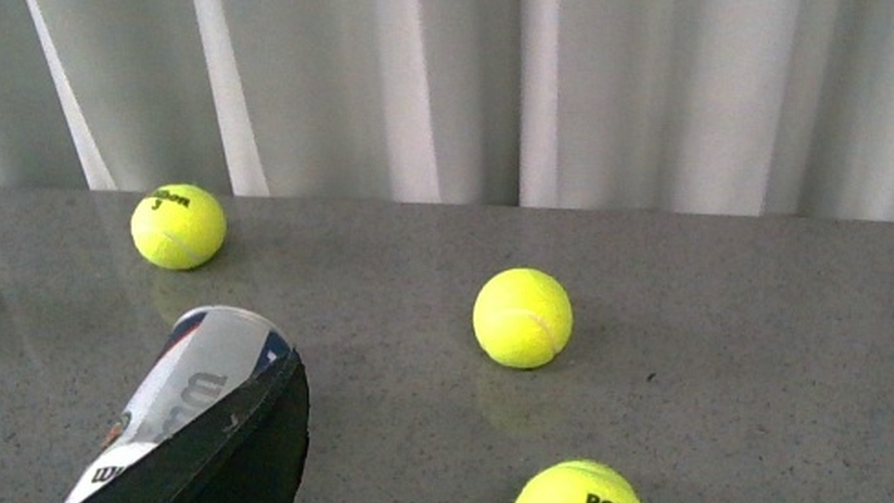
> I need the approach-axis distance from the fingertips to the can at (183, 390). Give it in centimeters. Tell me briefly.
19.8 cm more.
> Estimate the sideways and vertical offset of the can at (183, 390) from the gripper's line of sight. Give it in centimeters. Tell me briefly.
Jog 19.1 cm left and 19.4 cm down.
